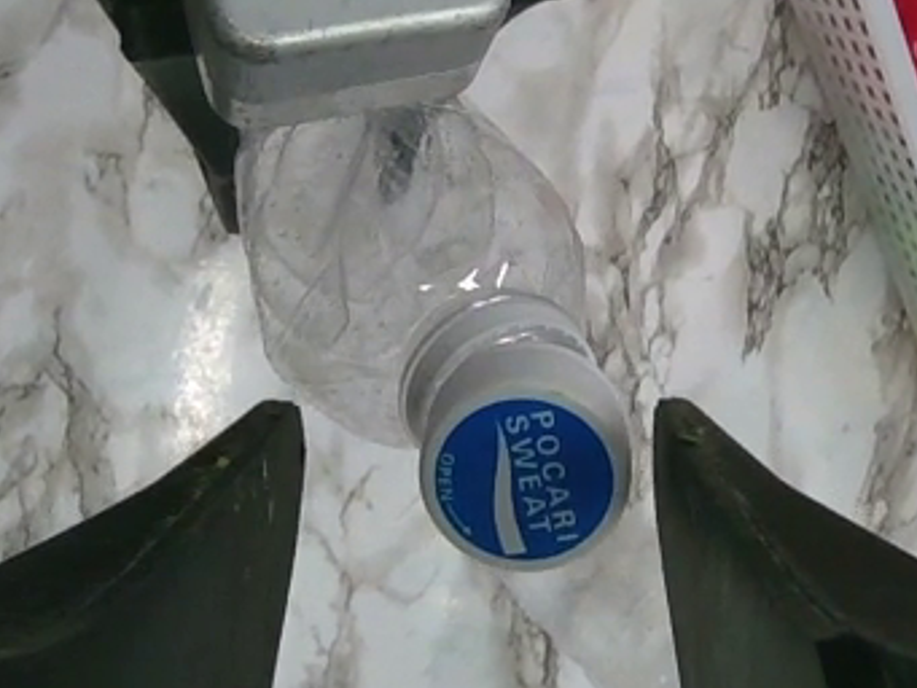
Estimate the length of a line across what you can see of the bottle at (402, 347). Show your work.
Real span: about 5.6 cm
Edges: (285, 380), (581, 299)
Span in pixels = sqrt((581 - 285)^2 + (380 - 299)^2) = 307 px
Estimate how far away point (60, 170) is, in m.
0.390
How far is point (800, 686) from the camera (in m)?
0.069
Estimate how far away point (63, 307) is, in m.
0.400
